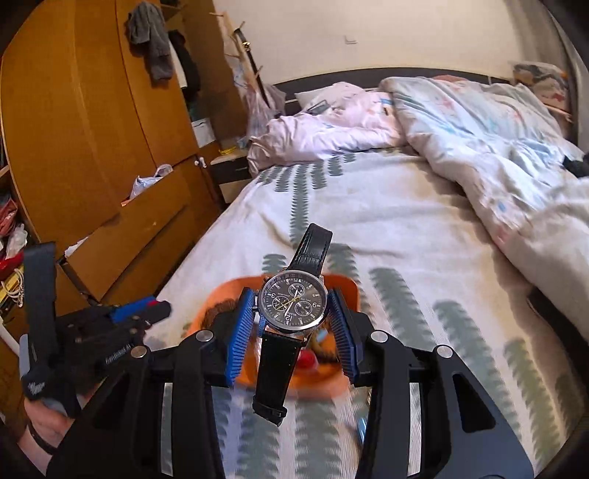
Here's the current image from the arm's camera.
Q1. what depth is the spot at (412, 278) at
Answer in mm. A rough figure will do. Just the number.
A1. 298

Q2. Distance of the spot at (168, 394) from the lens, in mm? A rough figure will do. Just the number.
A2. 172

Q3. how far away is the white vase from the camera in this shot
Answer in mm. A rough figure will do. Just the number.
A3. White vase not visible

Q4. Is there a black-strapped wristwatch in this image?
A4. Yes

